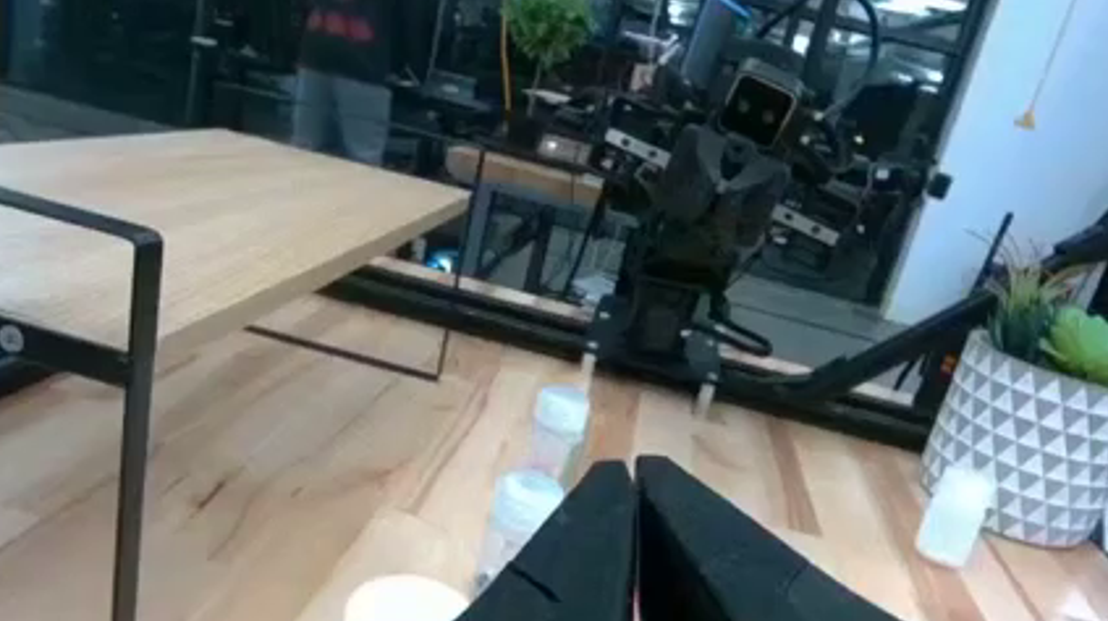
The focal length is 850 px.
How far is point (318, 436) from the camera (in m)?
0.522
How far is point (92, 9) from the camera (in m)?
3.887
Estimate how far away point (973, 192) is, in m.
4.165
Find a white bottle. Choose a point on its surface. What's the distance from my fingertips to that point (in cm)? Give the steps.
Where the fingertips would meet: at (629, 498), depth ≈ 11.0 cm
White bottle: at (965, 496), depth ≈ 55.3 cm
Forward = object depth − fingertip depth = 55.3 − 11.0 = 44.3 cm
Right of the fingertips ≈ 26.1 cm
Down from the fingertips ≈ 7.7 cm
Straight-line distance = √(forward² + right² + down²) = √(44.3² + 26.1² + 7.7²) = 52.0 cm
